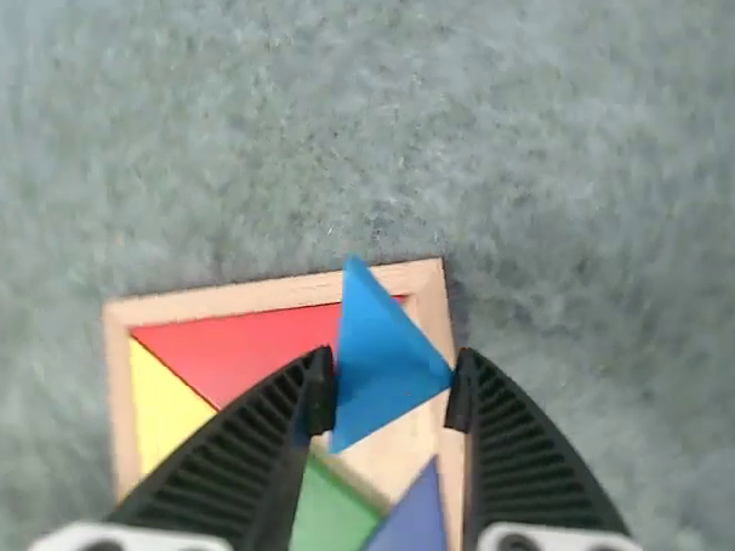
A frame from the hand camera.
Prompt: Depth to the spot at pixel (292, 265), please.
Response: Around 19.5 centimeters.

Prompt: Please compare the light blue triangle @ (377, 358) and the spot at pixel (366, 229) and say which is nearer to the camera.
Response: The light blue triangle @ (377, 358).

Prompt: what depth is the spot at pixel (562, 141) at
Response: Around 18.2 centimeters.

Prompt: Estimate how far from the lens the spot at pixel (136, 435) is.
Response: Around 19.0 centimeters.

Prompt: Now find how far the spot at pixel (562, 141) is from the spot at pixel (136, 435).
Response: Around 17.5 centimeters.

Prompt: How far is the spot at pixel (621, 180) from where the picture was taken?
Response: Around 17.7 centimeters.

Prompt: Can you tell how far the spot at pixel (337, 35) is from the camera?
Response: Around 20.0 centimeters.

